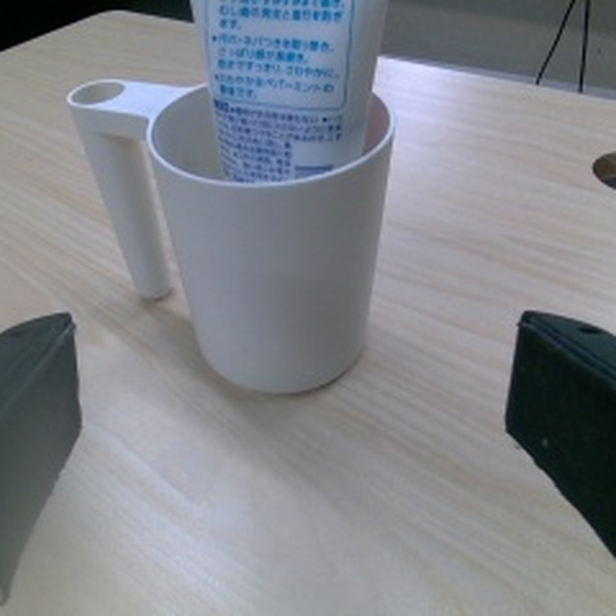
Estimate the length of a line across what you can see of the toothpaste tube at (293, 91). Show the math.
True span ≈ 4.6 cm
Edges: (209, 91), (370, 91)
Span in pixels = 370 − 209 = 161 px
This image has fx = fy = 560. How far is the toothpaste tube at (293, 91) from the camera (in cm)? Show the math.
Depth = focal length × true span ÷ span in pixels = 560 × 4.6 ÷ 161 = 16.0 cm
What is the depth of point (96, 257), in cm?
29.0
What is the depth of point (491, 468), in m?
0.18
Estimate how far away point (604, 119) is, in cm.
34.7
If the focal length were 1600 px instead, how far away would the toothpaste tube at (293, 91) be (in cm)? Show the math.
Depth = focal length × true span ÷ span in pixels = 1600 × 4.6 ÷ 161 = 45.7 cm
